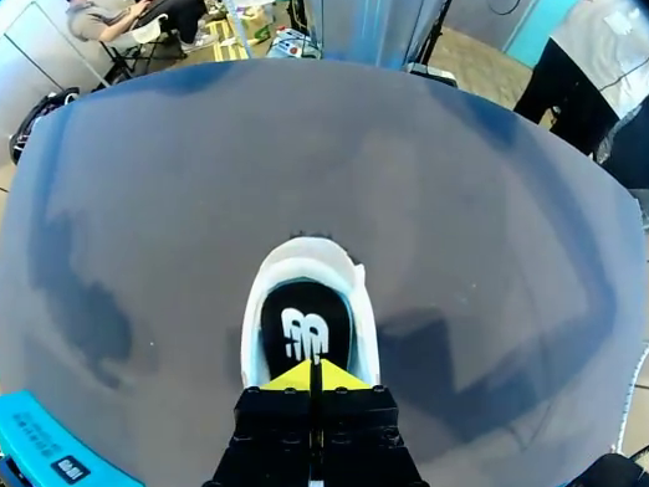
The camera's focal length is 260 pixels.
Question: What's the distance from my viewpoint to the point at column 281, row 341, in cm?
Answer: approx. 15.8cm

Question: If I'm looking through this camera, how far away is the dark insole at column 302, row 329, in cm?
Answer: approx. 15.8cm

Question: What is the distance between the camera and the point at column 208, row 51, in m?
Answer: approx. 1.308m

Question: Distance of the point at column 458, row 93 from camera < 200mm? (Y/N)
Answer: N

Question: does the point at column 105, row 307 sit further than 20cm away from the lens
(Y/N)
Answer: Y

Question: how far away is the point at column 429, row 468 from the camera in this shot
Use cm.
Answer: approx. 20.0cm

